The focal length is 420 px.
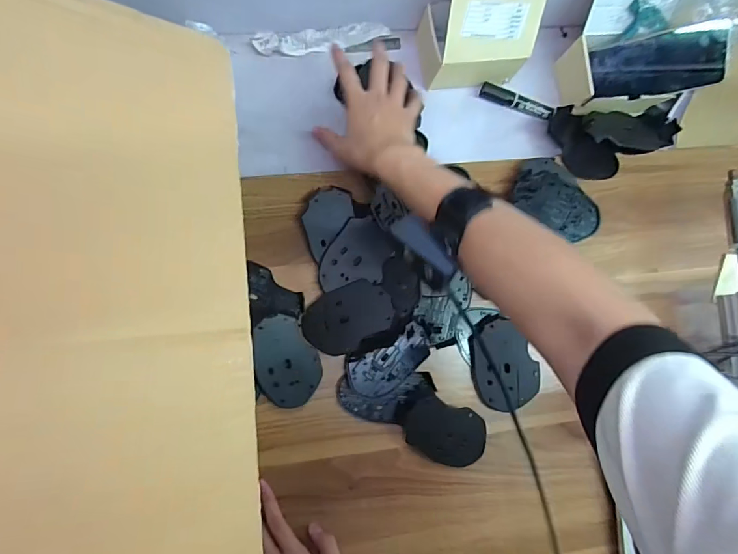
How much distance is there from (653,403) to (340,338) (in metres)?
0.331

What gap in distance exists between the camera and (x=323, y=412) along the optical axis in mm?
502

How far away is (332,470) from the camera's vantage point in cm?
49.4

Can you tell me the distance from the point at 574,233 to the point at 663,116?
26.0 centimetres

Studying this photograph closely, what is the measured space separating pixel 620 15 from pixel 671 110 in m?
0.162

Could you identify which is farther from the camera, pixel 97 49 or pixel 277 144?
pixel 277 144

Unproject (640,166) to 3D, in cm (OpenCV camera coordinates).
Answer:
(36.6, -14.9, 59.6)

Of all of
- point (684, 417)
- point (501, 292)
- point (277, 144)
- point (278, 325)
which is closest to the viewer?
point (684, 417)

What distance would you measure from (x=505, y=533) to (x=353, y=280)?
0.344m

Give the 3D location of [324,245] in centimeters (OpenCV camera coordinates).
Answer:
(-5.6, -3.8, 51.2)

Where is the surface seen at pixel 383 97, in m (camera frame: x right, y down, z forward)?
(0.015, -0.204, 0.488)

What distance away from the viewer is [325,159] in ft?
1.880

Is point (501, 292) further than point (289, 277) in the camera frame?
No

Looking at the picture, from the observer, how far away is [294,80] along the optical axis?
0.571m

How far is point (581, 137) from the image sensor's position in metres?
0.598

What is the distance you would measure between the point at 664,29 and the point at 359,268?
1.672 feet

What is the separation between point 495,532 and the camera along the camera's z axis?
496 millimetres

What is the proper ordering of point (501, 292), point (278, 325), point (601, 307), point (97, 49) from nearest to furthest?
point (97, 49)
point (601, 307)
point (501, 292)
point (278, 325)

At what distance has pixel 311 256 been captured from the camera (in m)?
0.518

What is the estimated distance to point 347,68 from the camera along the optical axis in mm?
489

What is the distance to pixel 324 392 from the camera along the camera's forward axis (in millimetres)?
506

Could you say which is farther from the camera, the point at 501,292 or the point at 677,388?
the point at 501,292

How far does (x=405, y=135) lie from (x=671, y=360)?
34.1 centimetres
